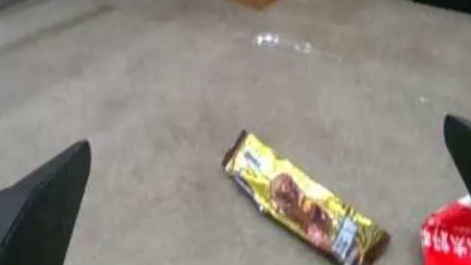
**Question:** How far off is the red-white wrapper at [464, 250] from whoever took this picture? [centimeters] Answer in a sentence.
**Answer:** Relative to the camera, the red-white wrapper at [464, 250] sits at a depth of 45.7 centimeters.

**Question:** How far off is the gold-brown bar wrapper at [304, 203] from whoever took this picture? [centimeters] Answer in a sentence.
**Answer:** Relative to the camera, the gold-brown bar wrapper at [304, 203] sits at a depth of 51.2 centimeters.

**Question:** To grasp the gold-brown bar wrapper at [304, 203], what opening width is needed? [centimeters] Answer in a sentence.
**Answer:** The width of the gold-brown bar wrapper at [304, 203] is 6.6 centimeters.

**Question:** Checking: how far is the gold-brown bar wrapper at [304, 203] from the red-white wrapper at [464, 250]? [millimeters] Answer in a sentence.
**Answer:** A string stretched from the gold-brown bar wrapper at [304, 203] to the red-white wrapper at [464, 250] would measure 168 millimeters.

